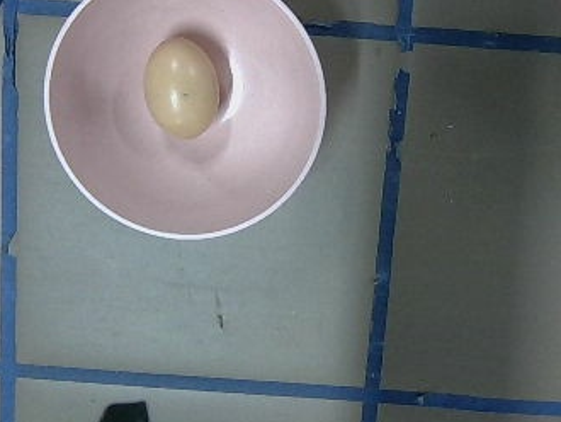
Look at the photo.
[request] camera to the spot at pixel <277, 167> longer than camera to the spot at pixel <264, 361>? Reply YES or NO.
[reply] NO
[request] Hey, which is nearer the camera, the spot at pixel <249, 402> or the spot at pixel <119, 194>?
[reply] The spot at pixel <119, 194> is closer to the camera.
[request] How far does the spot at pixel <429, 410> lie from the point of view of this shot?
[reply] 53.1 centimetres.
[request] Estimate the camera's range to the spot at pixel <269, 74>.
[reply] The camera is 46.5 centimetres from the spot at pixel <269, 74>.
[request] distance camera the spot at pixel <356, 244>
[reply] Looks like 50.4 centimetres.
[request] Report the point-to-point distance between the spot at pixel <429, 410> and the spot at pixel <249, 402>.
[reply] Estimated: 11.9 centimetres.
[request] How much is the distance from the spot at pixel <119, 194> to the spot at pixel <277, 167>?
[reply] It comes to 9.0 centimetres.
